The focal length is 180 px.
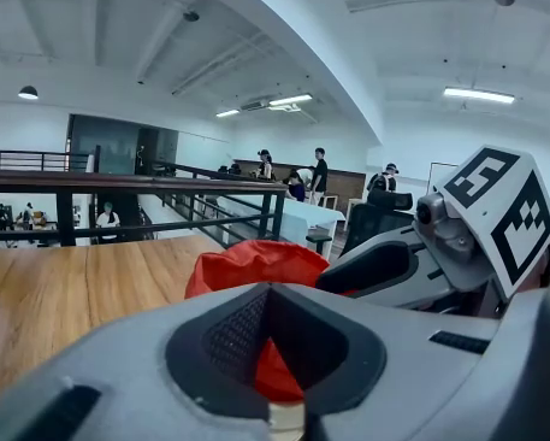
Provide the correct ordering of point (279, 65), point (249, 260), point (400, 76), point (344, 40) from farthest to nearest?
1. point (279, 65)
2. point (400, 76)
3. point (344, 40)
4. point (249, 260)

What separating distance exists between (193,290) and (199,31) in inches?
169.84

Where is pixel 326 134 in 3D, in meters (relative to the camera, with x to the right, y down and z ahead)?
(1.527, -2.457, 4.792)

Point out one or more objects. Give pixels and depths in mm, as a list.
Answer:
- red bag (249, 265): 199 mm

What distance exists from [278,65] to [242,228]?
11.653ft

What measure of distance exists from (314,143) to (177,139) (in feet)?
15.270

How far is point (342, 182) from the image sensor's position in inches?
191.79

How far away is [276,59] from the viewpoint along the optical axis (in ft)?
9.254

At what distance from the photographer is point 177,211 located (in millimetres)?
2828

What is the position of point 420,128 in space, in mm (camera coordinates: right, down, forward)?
(3452, -2025, 3279)

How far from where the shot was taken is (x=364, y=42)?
192.1 cm

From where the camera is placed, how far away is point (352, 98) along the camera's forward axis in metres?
1.885

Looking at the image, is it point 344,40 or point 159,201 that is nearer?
point 344,40

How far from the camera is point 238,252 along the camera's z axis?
206 mm

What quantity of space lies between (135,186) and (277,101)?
14.468 feet

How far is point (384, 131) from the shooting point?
147.41 inches

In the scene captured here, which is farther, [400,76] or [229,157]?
[229,157]

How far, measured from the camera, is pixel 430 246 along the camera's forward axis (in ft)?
0.414
